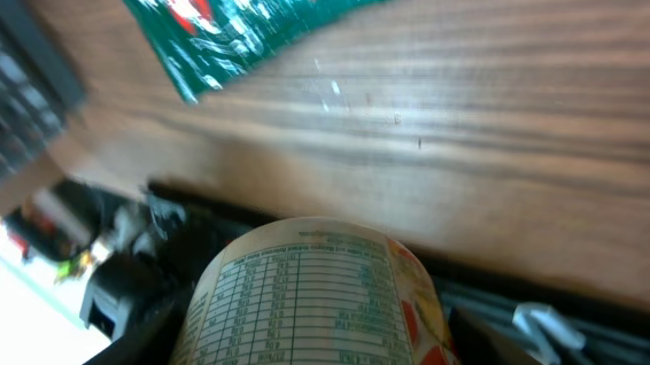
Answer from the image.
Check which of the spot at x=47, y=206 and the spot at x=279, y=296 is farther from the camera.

spot at x=47, y=206

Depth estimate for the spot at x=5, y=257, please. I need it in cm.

244.1

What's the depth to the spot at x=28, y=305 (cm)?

245.3

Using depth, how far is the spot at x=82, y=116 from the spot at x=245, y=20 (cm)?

41.6

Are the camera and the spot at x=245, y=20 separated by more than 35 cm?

No

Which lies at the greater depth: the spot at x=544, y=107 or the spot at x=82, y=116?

spot at x=82, y=116

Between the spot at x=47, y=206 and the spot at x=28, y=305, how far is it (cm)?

107.5

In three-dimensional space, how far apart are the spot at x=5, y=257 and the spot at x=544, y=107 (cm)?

325.6

